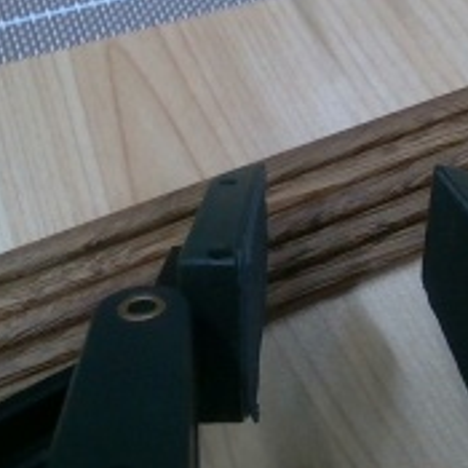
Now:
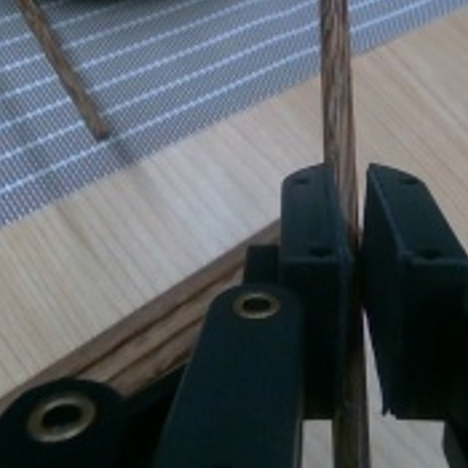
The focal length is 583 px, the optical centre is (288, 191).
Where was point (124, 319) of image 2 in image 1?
[366, 124]
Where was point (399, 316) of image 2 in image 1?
on the gripper
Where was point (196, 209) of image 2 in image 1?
[452, 31]
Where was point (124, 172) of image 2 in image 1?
out of view
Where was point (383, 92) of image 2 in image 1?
out of view
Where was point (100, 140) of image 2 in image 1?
out of view
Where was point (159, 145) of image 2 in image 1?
out of view
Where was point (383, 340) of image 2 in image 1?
on the gripper
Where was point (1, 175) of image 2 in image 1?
out of view
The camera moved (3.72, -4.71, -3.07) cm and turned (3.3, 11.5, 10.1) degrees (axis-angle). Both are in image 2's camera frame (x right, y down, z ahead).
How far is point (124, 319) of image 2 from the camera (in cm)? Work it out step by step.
Match in image 1: (366, 124)
Lens distortion: small
Corrected for the turn = (366, 124) rotated by (-3.3, -11.5, -10.1) degrees = (239, 156)
Parallax in y = 156 - 319 = -163 px
Pixels from centre = 156 - 191 = -35 px
Depth = (focal length * move down - pixels from centre * move ahead) / parallax = (583 * (-4.71) - (-35) * (-3.07)) / (-163) = (-2745.93 - 107.45) / (-163) = -2853.38 / (-163) = 17.5 cm
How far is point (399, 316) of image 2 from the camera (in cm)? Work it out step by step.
Match in image 1: it moves with the camera, so can't triangulate
Depth by eye: about 7.8 cm
